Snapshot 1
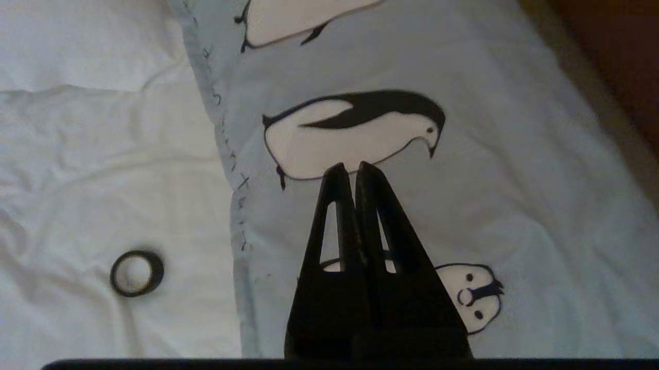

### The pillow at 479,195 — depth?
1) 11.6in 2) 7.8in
2

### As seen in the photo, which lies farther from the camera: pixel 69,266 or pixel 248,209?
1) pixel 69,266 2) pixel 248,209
1

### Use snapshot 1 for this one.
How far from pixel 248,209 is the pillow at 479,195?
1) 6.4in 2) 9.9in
1

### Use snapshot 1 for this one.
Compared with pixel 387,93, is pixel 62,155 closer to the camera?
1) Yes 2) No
2

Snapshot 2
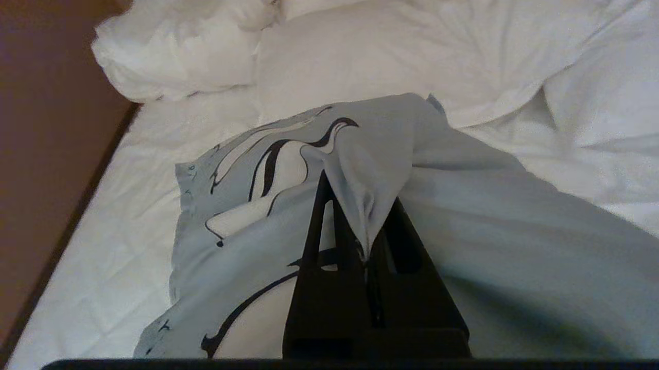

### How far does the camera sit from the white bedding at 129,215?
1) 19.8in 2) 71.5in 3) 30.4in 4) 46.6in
3

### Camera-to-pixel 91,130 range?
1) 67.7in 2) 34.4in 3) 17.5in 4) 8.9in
1

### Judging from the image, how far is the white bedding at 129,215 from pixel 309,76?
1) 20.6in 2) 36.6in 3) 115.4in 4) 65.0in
1

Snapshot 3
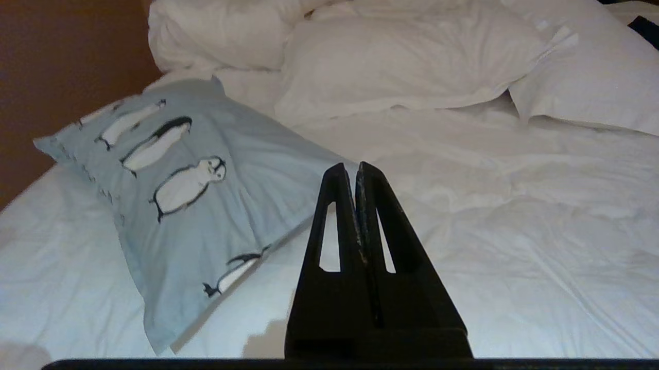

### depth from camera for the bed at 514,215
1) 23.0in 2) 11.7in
1

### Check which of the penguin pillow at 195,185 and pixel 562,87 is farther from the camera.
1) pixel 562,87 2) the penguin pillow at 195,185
1

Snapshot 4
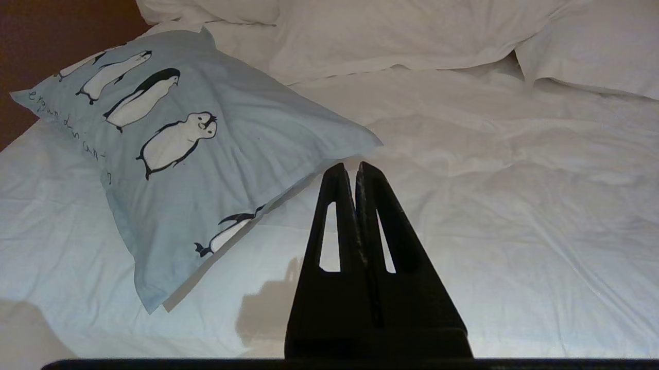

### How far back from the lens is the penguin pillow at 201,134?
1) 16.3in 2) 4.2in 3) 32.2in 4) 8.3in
1

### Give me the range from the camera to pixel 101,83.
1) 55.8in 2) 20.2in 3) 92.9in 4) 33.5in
2

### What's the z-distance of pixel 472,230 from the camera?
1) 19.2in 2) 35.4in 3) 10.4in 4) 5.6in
1

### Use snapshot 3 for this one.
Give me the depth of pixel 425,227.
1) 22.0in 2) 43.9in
1

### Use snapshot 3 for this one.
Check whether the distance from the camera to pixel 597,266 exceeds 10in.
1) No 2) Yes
2

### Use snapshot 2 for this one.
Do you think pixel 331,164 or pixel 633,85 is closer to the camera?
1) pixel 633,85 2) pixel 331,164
2

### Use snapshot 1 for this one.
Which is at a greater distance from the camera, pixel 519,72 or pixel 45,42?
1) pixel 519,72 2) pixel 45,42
2

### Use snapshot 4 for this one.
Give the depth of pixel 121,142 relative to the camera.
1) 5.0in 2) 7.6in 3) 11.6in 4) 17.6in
4

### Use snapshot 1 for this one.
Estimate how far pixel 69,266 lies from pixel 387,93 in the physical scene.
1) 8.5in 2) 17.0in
2

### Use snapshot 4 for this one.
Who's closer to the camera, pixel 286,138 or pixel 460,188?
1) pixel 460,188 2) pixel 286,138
2

